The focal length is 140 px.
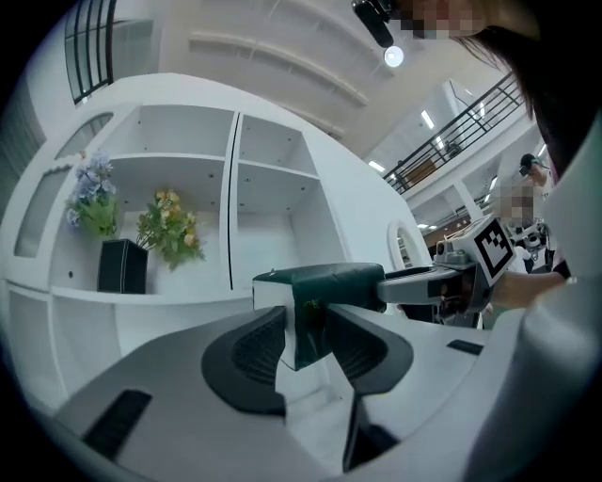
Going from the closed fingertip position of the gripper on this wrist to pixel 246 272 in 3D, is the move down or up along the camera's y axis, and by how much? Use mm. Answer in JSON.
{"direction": "down", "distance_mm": 63}

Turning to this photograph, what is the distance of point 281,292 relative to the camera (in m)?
0.099

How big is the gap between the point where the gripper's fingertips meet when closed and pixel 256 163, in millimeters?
370

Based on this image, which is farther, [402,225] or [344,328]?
[402,225]

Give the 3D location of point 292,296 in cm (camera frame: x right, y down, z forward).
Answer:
(-0.7, 3.9, 9.3)

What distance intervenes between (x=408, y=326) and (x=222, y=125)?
0.733m

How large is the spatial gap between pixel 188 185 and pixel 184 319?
0.391 m

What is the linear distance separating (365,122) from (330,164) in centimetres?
483.4

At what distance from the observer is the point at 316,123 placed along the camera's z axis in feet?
13.415

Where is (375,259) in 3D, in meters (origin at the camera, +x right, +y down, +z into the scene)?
(0.466, 0.130, 0.832)

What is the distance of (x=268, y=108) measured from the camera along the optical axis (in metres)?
1.069

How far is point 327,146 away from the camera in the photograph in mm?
1247

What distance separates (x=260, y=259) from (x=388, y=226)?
1.096 meters

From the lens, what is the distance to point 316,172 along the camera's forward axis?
46.2 cm

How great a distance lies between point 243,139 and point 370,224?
0.930 metres

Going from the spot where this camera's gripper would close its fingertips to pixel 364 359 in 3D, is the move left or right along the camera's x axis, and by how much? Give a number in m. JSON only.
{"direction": "right", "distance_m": 0.027}

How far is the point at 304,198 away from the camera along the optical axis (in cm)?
52.7

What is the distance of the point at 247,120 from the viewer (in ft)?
1.459

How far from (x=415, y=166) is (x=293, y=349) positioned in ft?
16.441

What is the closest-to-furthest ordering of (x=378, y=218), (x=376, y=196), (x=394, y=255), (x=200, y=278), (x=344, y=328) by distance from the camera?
(x=344, y=328)
(x=200, y=278)
(x=394, y=255)
(x=378, y=218)
(x=376, y=196)

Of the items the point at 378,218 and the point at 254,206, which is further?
the point at 378,218

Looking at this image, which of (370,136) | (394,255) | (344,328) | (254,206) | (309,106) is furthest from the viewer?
(370,136)

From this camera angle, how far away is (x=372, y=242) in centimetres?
88.3

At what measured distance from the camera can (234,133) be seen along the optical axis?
0.361 meters

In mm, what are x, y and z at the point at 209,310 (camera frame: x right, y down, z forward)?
(-281, 217, 361)

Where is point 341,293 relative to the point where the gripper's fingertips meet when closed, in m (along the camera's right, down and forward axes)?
(0.026, -0.008, 0.002)

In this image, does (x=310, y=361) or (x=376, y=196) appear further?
(x=376, y=196)
